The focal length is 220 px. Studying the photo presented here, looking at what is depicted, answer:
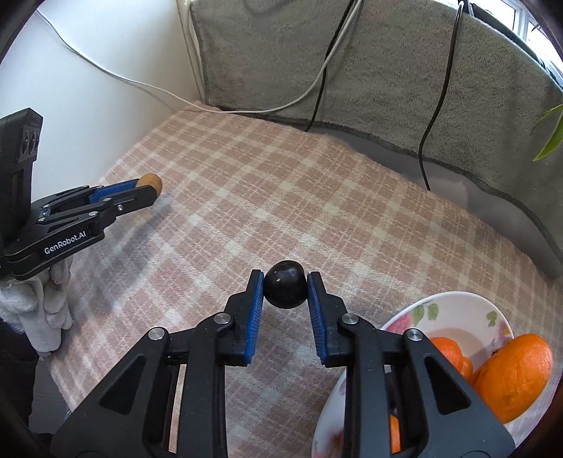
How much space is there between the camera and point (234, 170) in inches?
8.82

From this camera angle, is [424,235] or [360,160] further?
[360,160]

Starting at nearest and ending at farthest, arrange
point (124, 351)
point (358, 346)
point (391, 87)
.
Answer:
1. point (358, 346)
2. point (124, 351)
3. point (391, 87)

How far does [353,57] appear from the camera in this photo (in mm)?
163

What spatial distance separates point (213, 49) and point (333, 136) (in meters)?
0.22

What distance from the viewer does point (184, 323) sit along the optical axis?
0.14 meters

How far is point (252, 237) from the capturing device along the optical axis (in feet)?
0.60

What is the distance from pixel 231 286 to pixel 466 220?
0.25 meters

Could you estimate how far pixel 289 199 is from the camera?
0.20 m

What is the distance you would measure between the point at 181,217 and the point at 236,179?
68 mm

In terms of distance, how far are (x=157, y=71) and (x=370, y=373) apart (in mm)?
401

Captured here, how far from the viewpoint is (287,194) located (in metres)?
0.20

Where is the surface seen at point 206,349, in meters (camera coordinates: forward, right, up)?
(0.058, -0.024, -0.040)

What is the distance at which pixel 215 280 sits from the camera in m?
0.16

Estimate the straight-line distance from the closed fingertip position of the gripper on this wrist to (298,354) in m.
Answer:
0.06

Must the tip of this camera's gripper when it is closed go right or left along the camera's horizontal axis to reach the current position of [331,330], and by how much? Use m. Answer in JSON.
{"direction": "right", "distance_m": 0.017}

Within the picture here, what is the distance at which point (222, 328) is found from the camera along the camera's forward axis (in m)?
0.07

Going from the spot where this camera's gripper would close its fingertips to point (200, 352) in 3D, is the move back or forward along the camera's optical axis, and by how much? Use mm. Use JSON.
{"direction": "back", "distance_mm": 74}

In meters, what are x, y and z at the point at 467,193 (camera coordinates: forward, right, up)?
(0.193, 0.226, 0.035)

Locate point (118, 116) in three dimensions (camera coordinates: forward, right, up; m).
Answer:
(0.225, -0.245, 0.159)

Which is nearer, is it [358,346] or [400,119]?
[358,346]

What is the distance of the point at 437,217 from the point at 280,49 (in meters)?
0.26

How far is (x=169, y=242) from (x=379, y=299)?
187 millimetres

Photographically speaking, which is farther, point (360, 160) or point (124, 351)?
point (360, 160)

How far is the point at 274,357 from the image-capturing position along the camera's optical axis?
131 millimetres

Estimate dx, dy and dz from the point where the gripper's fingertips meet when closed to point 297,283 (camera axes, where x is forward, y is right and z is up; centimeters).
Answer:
(-1.7, 0.7, 0.4)

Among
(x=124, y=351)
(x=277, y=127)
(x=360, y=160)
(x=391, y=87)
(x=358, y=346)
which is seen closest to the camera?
(x=358, y=346)
